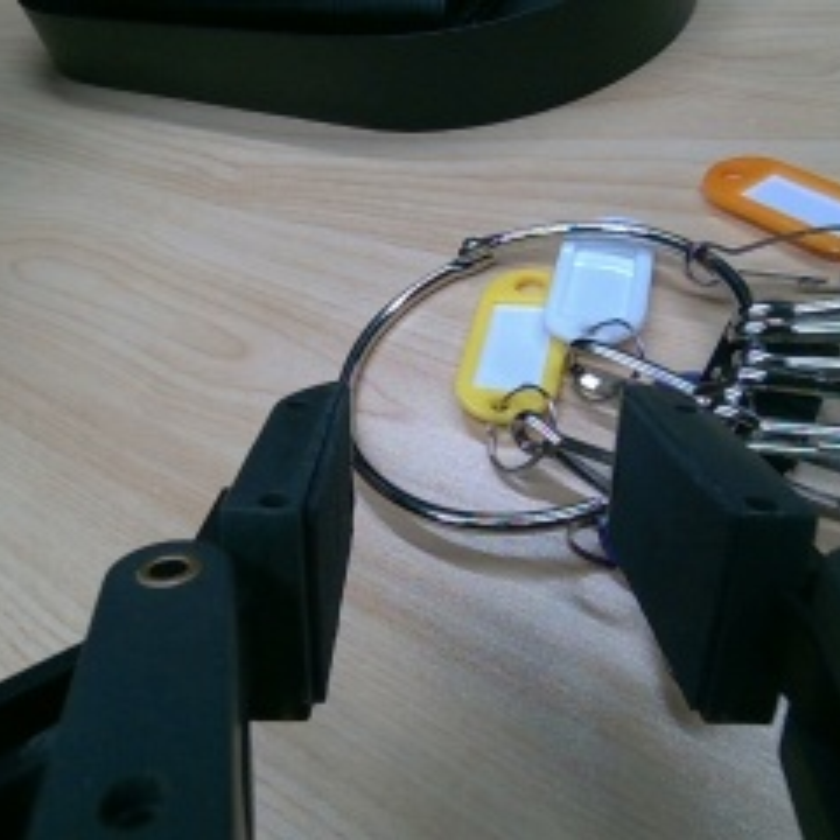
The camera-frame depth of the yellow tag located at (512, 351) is 16.5cm.
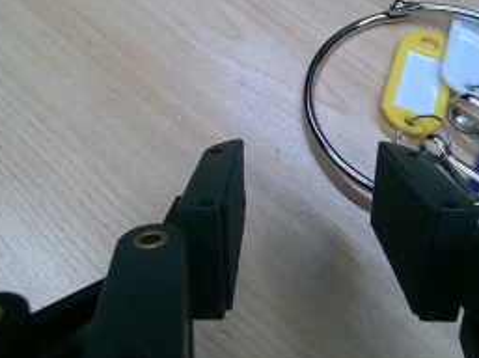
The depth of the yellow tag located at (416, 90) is 14.1cm.
